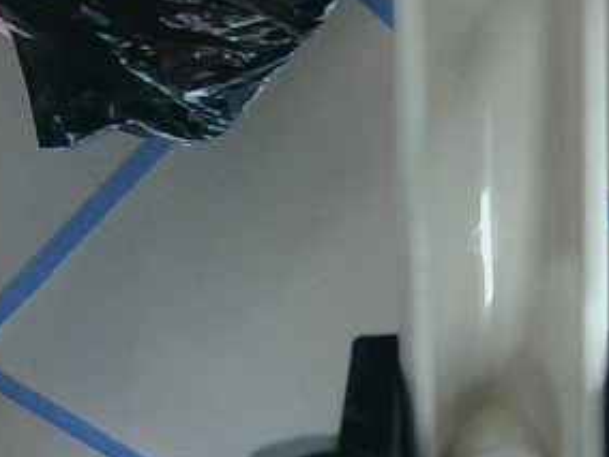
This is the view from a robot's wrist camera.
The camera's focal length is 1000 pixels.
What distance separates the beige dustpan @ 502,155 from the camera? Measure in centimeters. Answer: 14.4cm
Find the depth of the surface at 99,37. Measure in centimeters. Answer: 28.2cm
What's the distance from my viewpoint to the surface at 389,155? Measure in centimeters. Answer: 41.1cm
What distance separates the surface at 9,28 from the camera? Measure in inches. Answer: 11.0in
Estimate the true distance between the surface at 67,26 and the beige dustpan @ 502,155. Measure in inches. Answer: 6.7in
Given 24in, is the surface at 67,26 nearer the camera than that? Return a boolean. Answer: True
